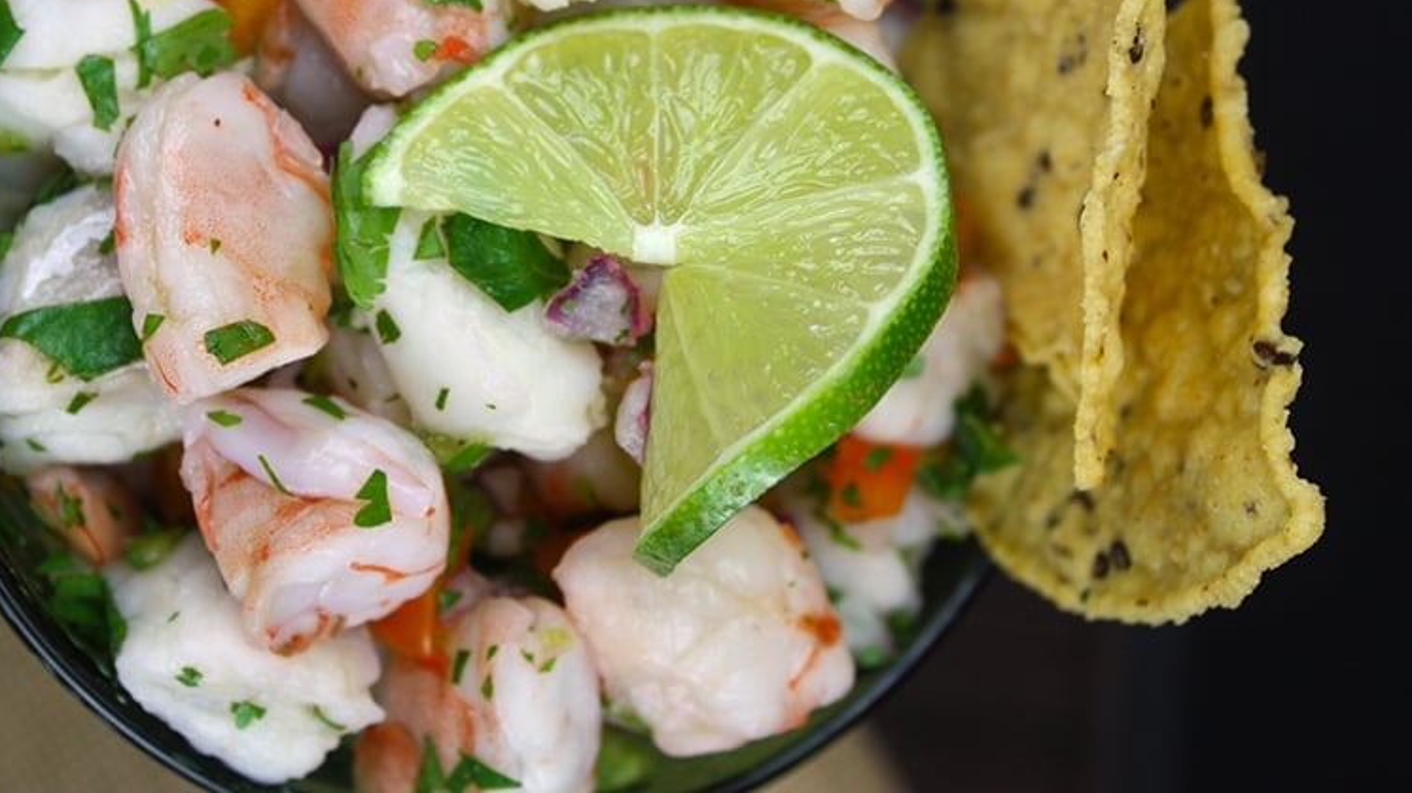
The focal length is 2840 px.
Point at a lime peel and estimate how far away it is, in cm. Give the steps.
Location: (722, 211)
Opposite edges: (511, 40), (886, 387)
Size in the image = √((886 − 511)² + (387 − 40)²) = 511 px
True size ≈ 4.4 cm
Depth = focal length × true size ÷ size in the image = 2840 × 4.4 ÷ 511 = 24.5 cm
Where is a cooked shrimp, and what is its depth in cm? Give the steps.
Location: (222, 235)
Opposite edges: (211, 76), (229, 387)
Size in the image = √((229 − 211)² + (387 − 76)²) = 312 px
True size ≈ 2.6 cm
Depth = focal length × true size ÷ size in the image = 2840 × 2.6 ÷ 312 = 23.7 cm
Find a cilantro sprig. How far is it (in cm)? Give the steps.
Location: (358, 229)
Opposite edges: (347, 142), (368, 307)
Size in the image = √((368 − 347)² + (307 − 142)²) = 166 px
True size ≈ 1.4 cm
Depth = focal length × true size ÷ size in the image = 2840 × 1.4 ÷ 166 = 24.0 cm
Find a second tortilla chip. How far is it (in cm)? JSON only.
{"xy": [1066, 52], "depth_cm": 26.5}
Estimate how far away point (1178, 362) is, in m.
0.26
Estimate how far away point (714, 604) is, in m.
0.26
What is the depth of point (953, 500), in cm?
28.2
